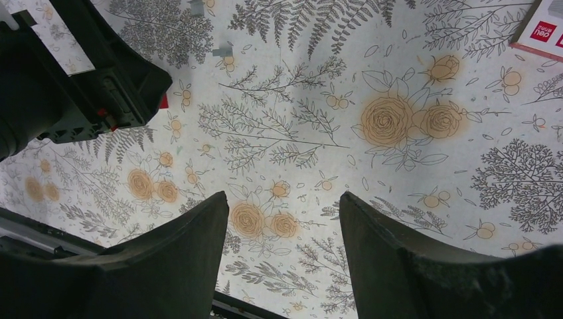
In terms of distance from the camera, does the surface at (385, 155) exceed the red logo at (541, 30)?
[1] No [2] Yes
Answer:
2
